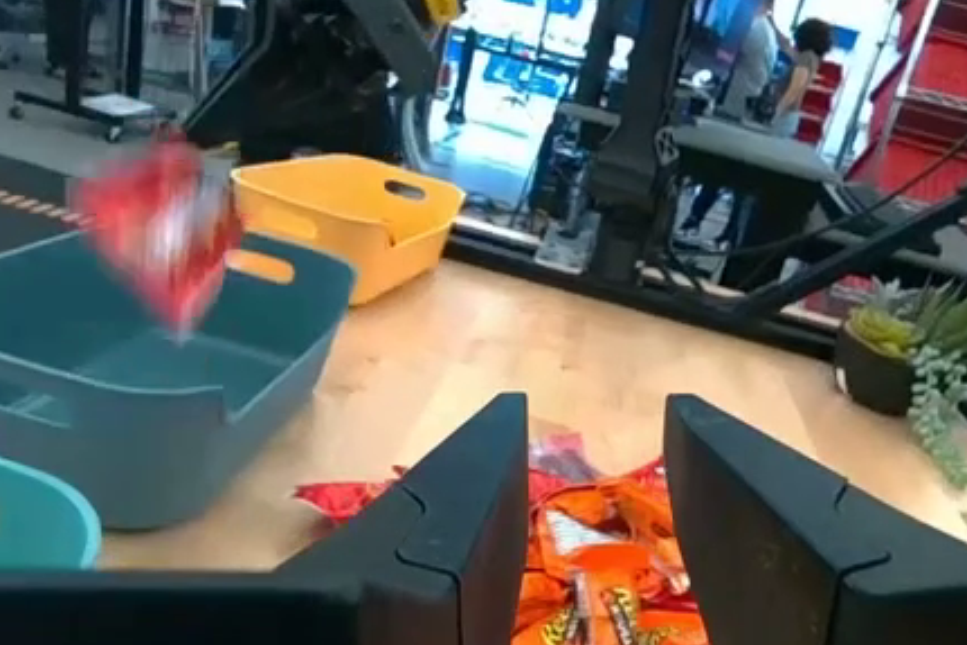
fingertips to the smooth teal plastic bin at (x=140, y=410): 23.0 centimetres
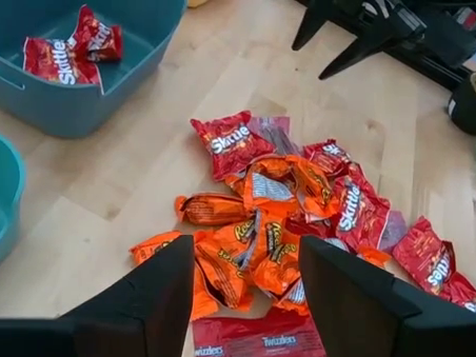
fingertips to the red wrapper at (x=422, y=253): 33.3 centimetres
